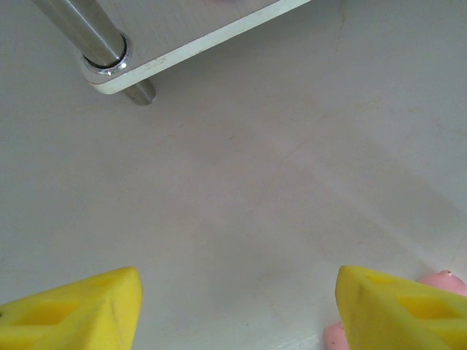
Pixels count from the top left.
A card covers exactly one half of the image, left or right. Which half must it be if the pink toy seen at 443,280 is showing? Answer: left
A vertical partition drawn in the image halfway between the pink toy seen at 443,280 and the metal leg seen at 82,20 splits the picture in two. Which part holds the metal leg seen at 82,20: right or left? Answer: left
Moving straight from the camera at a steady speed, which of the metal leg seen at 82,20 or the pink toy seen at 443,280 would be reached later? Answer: the pink toy
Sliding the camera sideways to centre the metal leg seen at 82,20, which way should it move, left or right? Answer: left
